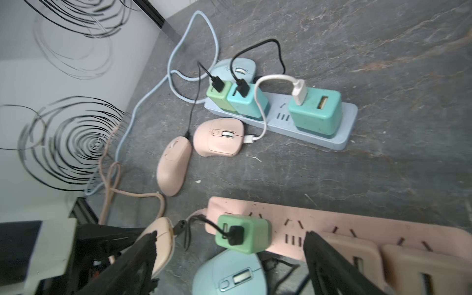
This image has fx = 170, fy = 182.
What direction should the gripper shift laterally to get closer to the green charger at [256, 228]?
Right
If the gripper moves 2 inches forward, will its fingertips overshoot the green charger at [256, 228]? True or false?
True
